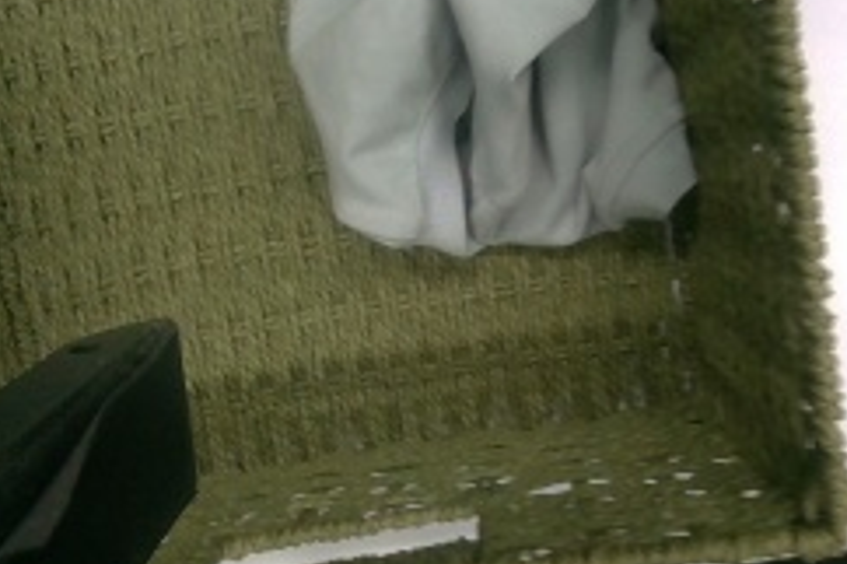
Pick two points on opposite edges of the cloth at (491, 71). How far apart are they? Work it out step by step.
Real span ≈ 11.7 cm
Edge pixels: (295, 71), (670, 71)
Apparent span = 670 - 295 = 375 px
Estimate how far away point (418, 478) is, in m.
0.252
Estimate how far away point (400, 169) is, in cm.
24.1
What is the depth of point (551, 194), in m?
0.261
